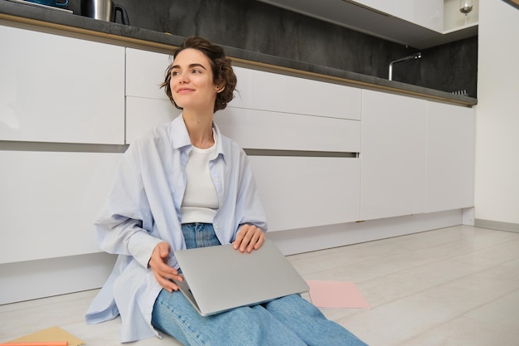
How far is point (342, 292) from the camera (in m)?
1.396
